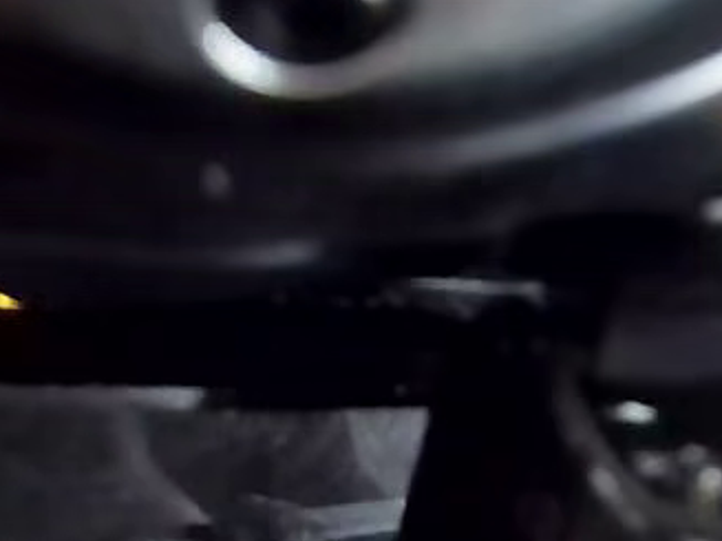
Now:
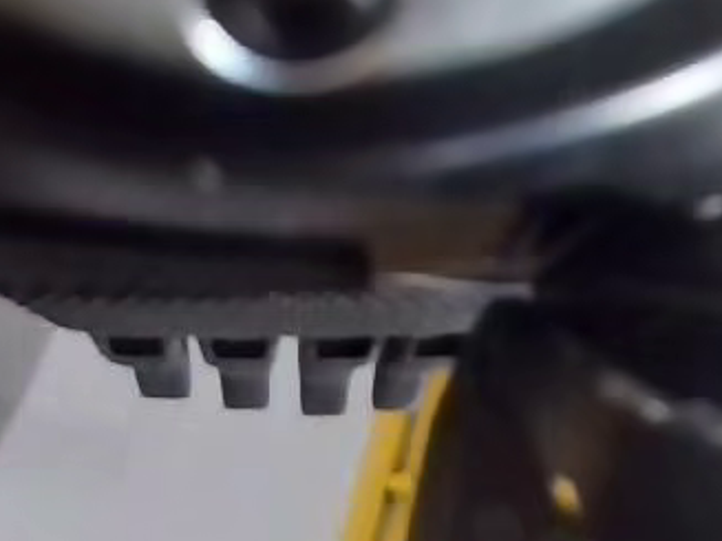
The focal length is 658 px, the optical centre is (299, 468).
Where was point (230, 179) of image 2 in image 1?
on the gripper
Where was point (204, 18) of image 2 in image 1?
moved
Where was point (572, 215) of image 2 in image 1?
on the gripper
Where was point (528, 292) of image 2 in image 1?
on the gripper
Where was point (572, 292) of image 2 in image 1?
on the gripper
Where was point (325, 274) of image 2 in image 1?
on the gripper
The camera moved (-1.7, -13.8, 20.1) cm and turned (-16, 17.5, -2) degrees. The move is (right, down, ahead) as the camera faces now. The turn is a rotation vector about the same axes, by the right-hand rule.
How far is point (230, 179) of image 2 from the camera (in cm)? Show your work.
Same point in image 1: it moves with the camera, so can't triangulate
Depth ≈ 5.0 cm
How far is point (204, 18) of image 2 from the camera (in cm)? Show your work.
Same point in image 1: it moved, so can't triangulate
Depth ≈ 4.5 cm
